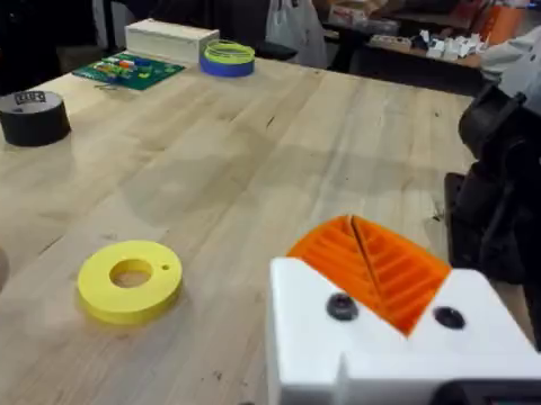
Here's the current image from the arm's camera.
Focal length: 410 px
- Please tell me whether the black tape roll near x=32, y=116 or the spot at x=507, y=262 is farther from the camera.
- the black tape roll near x=32, y=116
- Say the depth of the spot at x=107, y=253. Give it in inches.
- 15 inches
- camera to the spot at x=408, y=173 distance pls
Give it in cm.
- 59 centimeters
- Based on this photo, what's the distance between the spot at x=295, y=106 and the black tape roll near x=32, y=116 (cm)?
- 43 centimeters
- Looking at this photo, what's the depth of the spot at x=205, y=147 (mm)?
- 597 millimeters
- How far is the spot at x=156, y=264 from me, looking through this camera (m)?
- 0.37 meters
